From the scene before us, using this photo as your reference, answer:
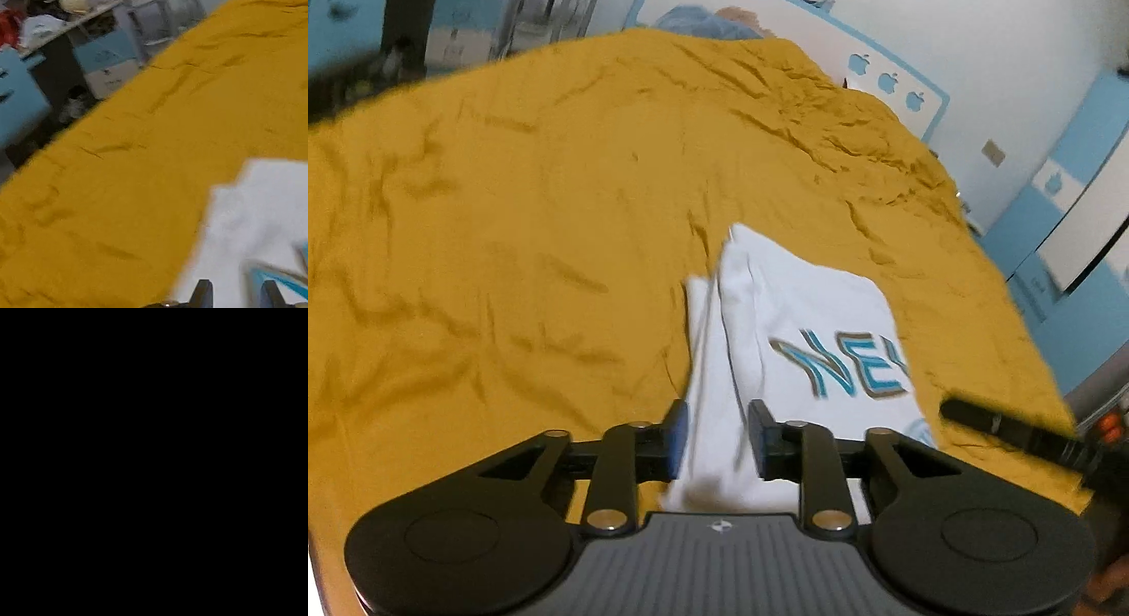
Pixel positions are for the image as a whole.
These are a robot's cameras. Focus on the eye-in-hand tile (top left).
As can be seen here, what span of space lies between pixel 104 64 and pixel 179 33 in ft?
1.631

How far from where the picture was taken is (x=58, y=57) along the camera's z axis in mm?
2182

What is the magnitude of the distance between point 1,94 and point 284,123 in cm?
166.3

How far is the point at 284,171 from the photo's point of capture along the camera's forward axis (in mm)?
369

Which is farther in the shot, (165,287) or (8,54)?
(8,54)

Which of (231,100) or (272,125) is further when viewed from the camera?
(231,100)

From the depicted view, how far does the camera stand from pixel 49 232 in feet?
1.719

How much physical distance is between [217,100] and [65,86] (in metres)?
1.756

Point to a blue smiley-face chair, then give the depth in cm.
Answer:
(1, 102), 180.2 cm

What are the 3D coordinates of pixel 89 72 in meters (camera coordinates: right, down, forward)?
(-0.411, -0.503, 2.166)

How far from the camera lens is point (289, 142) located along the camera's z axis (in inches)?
18.20

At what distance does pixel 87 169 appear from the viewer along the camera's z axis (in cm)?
64.7

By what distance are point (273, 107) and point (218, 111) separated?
10.4 centimetres

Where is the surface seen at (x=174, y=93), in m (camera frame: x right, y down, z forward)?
(0.043, -0.136, 0.803)

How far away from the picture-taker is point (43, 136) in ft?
7.012

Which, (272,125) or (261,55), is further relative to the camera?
(261,55)

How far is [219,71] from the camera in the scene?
82.8 cm

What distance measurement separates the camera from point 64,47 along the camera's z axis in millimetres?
2151
